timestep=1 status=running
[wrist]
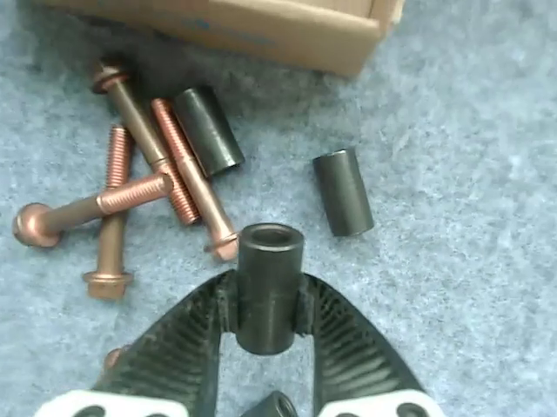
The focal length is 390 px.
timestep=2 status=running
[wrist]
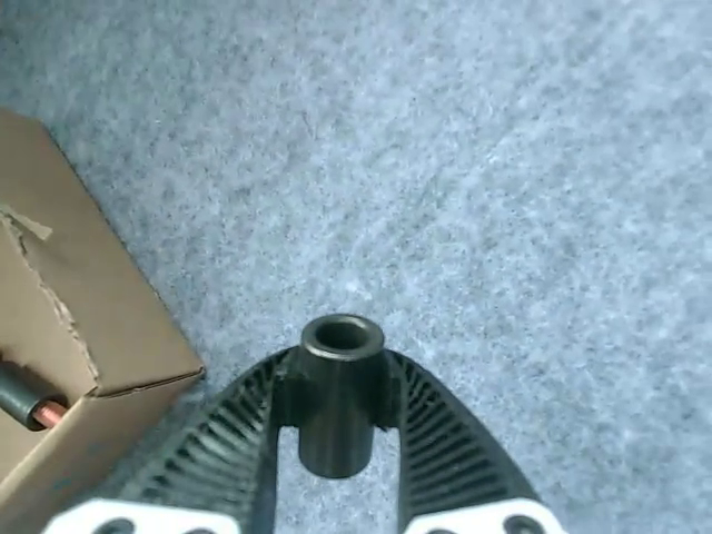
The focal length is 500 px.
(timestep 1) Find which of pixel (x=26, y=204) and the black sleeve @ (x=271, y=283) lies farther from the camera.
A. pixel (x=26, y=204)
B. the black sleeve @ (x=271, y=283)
A.
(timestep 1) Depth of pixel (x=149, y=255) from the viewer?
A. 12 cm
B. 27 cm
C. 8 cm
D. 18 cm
D.
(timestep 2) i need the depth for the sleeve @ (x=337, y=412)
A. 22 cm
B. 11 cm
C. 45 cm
B.
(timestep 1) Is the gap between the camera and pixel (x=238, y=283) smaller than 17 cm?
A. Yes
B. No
A.
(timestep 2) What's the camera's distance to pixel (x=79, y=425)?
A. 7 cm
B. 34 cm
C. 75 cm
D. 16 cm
D.
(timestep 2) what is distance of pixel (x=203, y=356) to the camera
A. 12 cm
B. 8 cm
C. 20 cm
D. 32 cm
C.
